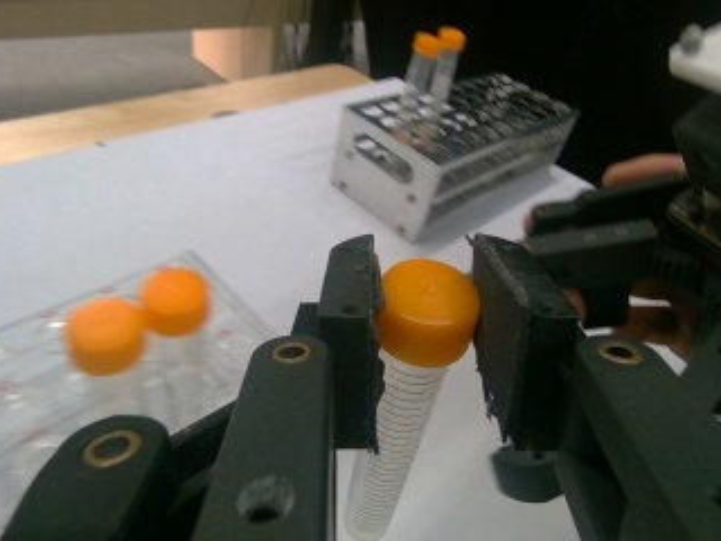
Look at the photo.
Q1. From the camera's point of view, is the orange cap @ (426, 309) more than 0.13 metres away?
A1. nope

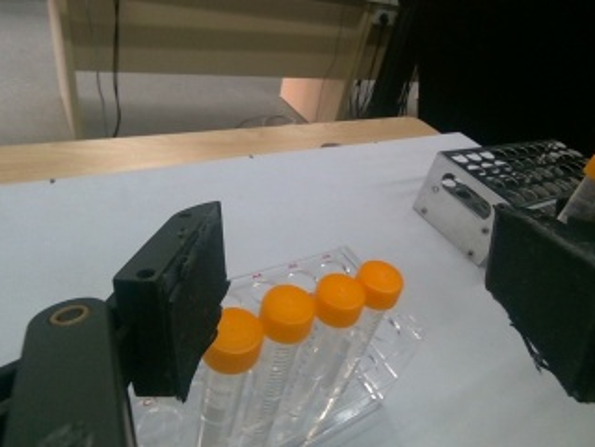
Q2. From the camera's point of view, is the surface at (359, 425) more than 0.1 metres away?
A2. yep

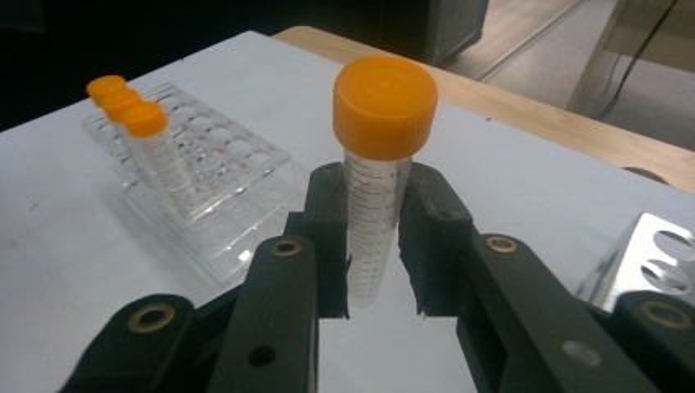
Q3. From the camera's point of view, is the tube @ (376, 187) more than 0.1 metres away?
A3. nope

